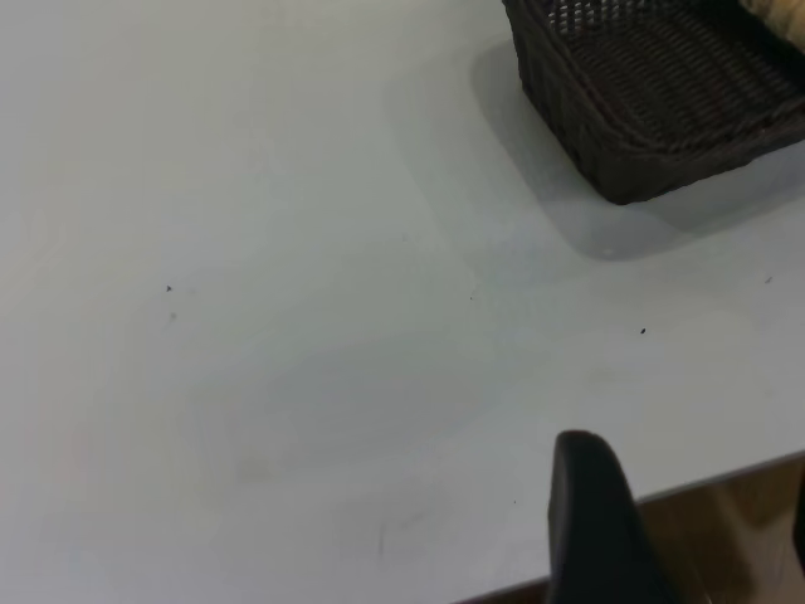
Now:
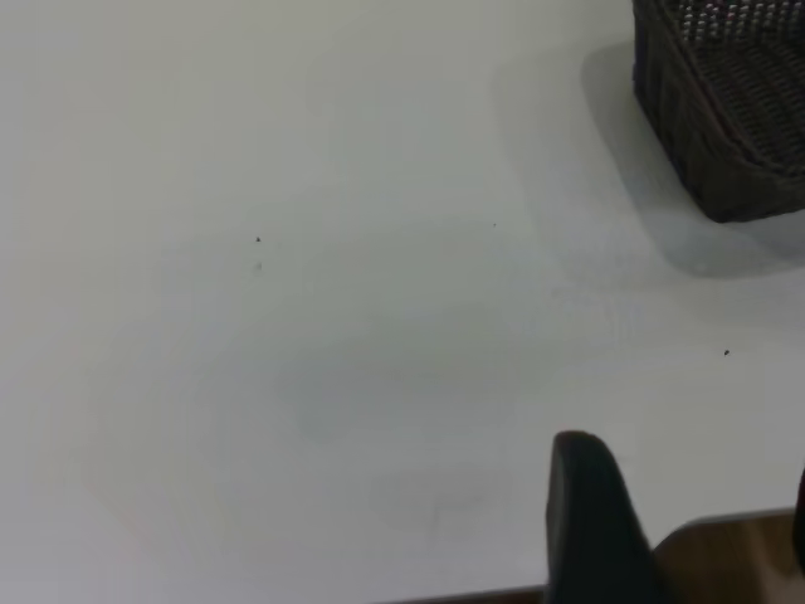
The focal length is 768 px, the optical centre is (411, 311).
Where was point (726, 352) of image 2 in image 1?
[642, 331]
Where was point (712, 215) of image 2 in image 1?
[613, 199]
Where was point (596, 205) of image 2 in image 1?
[501, 205]
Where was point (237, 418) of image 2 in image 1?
[169, 473]
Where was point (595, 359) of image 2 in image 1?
[519, 357]
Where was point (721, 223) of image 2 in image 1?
[623, 205]
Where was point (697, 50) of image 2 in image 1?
[577, 40]
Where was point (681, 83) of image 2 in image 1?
[558, 78]
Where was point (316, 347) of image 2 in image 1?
[241, 388]
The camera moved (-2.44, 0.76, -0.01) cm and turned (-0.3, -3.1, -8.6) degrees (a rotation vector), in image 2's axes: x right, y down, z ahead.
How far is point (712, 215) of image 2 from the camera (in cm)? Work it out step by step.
Match in image 1: (613, 199)
Lens distortion: small
With the camera's turn undone = (613, 199) rotated by (0.3, 3.1, 8.6) degrees = (673, 228)
Shift in x = 673 - 712 = -39 px
Pixels from centre = 673 - 411 = 262 px
Depth = (focal length × move right - pixels from centre × move ahead) / shift = (768 × (-2.44) - 262 × (-0.01)) / (-39) = (-1873.92 - (-2.62)) / (-39) = -1871.3 / (-39) = 48.0 cm
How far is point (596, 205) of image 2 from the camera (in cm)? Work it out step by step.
Match in image 1: (501, 205)
Lens distortion: small
With the camera's turn undone = (501, 205) rotated by (0.3, 3.1, 8.6) degrees = (559, 218)
Shift in x = 559 - 596 = -37 px
Pixels from centre = 559 - 411 = 148 px
Depth = (focal length × move right - pixels from centre × move ahead) / shift = (768 × (-2.44) - 148 × (-0.01)) / (-37) = (-1873.92 - (-1.48)) / (-37) = -1872.44 / (-37) = 50.6 cm
